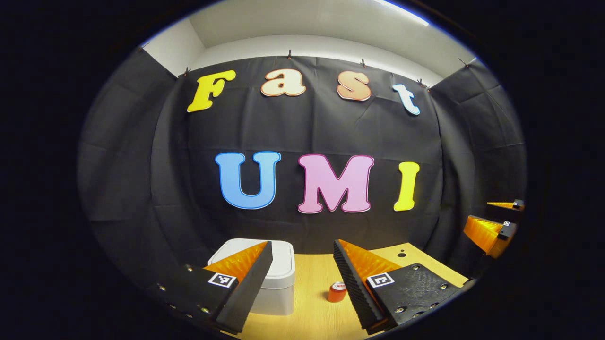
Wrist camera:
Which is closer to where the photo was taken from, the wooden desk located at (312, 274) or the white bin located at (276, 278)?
white bin
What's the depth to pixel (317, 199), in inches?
27.3
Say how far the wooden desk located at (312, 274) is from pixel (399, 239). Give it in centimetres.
55.4
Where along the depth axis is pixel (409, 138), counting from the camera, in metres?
0.649
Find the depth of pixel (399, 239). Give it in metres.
0.677
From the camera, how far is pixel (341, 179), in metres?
0.676
